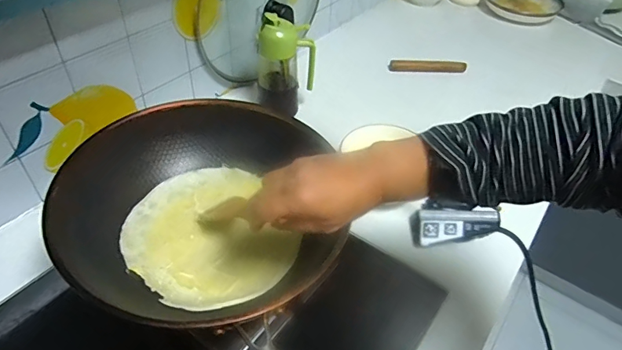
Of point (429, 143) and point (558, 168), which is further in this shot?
point (429, 143)

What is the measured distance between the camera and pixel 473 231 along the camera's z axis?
1.172ft

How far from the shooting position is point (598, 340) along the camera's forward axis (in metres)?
1.365

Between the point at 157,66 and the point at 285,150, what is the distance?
279mm

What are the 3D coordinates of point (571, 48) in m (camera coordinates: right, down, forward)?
(0.683, -0.330, 1.133)

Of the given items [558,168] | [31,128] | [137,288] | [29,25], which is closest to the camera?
[558,168]

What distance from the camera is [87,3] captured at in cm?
55.0

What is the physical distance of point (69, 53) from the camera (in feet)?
1.868

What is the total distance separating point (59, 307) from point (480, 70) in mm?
1180

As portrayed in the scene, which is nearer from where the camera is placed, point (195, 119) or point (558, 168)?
point (558, 168)

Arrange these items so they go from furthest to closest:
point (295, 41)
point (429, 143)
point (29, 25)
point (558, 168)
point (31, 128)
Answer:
point (295, 41) > point (31, 128) > point (29, 25) > point (429, 143) > point (558, 168)

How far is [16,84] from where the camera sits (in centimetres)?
52.9

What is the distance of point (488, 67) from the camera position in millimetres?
1244

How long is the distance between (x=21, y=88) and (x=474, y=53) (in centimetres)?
111.3

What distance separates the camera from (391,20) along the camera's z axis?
1245 mm

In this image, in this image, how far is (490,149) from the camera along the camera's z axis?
330mm

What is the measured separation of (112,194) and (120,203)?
0.013 meters

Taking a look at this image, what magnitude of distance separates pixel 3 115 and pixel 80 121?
9.9 centimetres

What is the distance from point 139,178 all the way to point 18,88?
18.4 centimetres

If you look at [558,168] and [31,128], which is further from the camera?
[31,128]

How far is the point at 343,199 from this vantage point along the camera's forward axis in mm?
358

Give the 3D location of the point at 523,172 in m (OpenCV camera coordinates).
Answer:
(0.163, -0.002, 0.333)

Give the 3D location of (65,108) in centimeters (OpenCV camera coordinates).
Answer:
(-33.8, -9.1, 59.5)
